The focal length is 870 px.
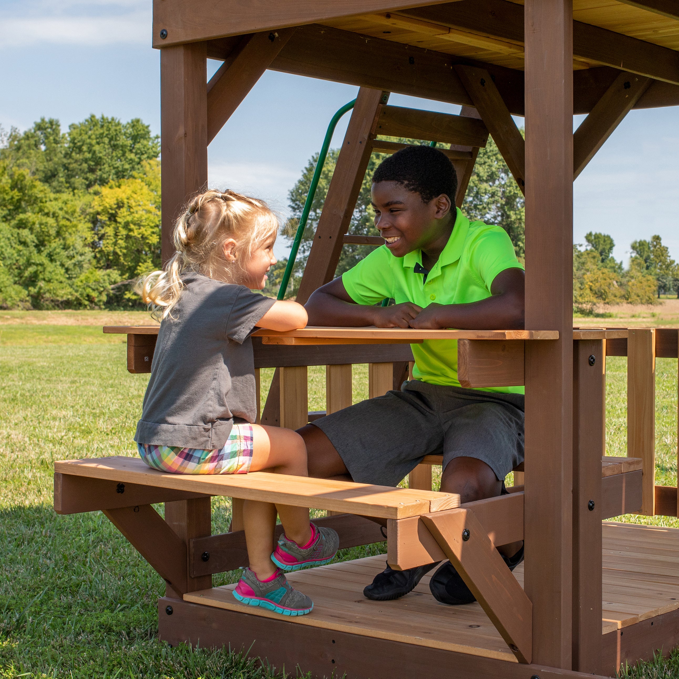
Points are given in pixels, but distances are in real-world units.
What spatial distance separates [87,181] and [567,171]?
5704cm

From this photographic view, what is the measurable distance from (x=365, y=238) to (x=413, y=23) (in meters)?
1.58

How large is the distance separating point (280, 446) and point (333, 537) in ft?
1.32

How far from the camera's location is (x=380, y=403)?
10.7ft

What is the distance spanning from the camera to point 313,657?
9.43 feet

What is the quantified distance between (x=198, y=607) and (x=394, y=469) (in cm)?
88

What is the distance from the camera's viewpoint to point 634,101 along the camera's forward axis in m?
4.55

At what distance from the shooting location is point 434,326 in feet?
8.82

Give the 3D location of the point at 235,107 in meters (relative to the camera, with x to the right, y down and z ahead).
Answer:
(-0.40, -0.90, 3.35)

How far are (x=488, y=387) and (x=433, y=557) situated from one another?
0.78m

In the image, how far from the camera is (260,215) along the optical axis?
2846 millimetres

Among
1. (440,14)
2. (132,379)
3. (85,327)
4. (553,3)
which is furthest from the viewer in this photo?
(85,327)

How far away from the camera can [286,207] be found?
2941 mm

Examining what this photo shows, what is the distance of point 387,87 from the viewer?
4.03 m

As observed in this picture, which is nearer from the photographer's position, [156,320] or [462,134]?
[156,320]

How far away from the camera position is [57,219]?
44.7 meters

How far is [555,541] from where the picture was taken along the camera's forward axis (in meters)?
2.43

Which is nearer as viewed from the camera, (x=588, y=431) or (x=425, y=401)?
(x=588, y=431)

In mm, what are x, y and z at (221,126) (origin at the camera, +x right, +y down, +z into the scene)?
(-455, -825, 3348)

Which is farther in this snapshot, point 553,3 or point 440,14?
point 440,14

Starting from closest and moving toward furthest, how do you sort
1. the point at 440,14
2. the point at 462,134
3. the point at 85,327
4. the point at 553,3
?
the point at 553,3 → the point at 440,14 → the point at 462,134 → the point at 85,327

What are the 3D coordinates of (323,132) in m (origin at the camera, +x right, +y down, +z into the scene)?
(-0.77, -10.08, 42.12)

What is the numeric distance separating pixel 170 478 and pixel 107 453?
4.99m
